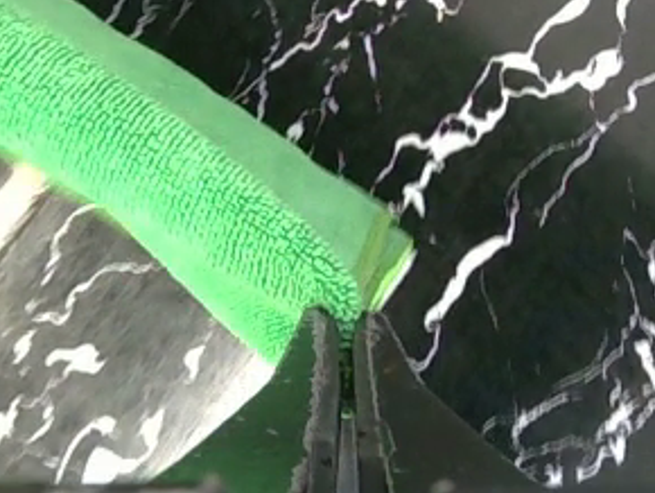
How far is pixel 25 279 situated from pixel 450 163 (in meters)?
0.186

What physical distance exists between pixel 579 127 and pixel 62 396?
246 mm

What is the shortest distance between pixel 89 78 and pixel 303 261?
0.161 feet

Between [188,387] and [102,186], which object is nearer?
[102,186]

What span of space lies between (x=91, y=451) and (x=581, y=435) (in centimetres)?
20.7

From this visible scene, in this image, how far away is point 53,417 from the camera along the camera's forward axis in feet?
1.251

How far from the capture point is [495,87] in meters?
0.369

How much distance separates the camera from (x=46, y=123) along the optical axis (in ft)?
0.505

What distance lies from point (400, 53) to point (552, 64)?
6.4cm

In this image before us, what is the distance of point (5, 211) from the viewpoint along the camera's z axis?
1.243ft

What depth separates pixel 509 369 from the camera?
0.372 metres

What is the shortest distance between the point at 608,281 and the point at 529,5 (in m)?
0.121

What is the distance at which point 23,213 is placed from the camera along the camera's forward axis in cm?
37.9

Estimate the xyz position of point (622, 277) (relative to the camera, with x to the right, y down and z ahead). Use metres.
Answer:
(0.124, 0.013, 0.369)

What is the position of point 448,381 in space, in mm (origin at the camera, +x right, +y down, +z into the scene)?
(51, 56, 374)

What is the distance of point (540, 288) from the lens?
1.216ft

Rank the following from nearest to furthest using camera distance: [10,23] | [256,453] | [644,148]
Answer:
1. [256,453]
2. [10,23]
3. [644,148]

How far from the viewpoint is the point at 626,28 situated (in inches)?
14.39

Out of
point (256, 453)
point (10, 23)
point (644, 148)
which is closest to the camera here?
point (256, 453)

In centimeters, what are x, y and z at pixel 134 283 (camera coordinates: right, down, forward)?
(-8.1, 1.6, 37.7)

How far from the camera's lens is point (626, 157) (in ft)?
1.205

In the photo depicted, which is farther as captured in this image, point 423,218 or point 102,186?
point 423,218
